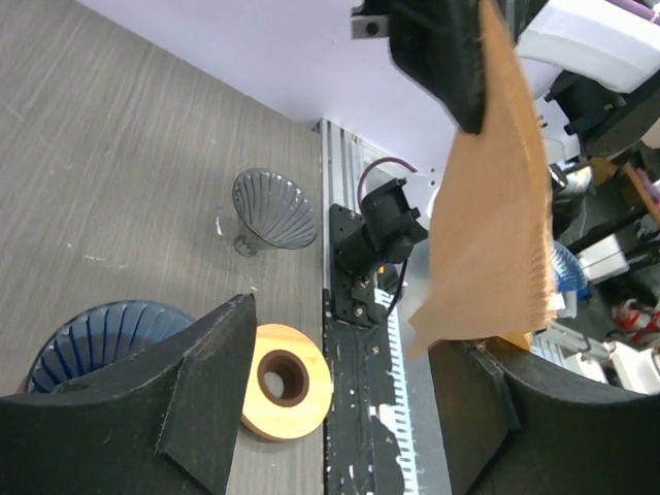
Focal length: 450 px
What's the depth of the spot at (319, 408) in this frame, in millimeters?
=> 464 millimeters.
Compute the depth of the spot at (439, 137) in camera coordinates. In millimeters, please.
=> 851 millimeters.
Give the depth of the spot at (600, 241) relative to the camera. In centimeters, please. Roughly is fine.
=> 335 centimeters.
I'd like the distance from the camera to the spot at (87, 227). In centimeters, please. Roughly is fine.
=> 45 centimeters.
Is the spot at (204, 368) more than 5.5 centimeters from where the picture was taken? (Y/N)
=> Y.
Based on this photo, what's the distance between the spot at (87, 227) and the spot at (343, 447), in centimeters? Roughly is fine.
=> 35 centimeters.
